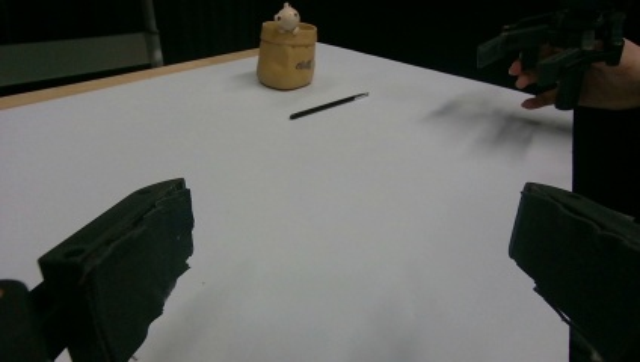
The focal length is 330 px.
### Could you work out how the pen at pixel (356, 97) must move to reach the tan cup at pixel (287, 49), in terms of the camera's left/right, up/down and forward/back? Round it.
0.09m to the left, 0.05m up, 0.04m back

### Please say whether the tan cup is too wide for gripper fingers that open to 0.04m. Return a boolean.
True

